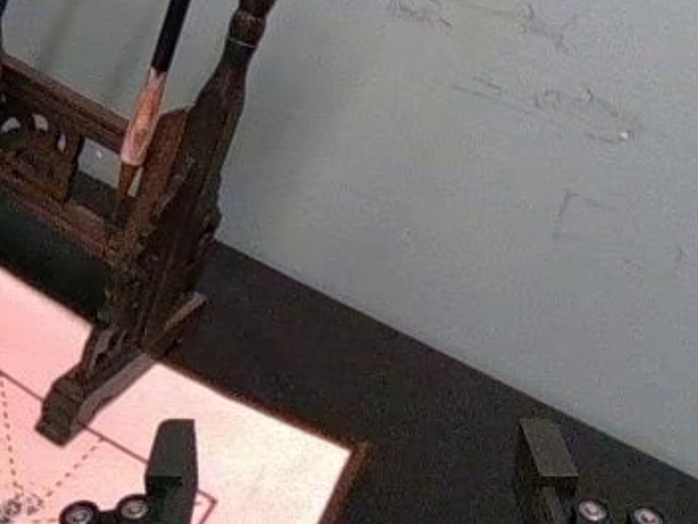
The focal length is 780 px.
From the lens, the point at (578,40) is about 14.3 in away.
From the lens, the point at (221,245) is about 17.8 in away.
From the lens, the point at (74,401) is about 11.4 in away.
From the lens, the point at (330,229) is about 17.1 in away.
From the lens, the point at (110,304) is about 11.2 in away.
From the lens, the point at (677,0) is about 13.7 in away.
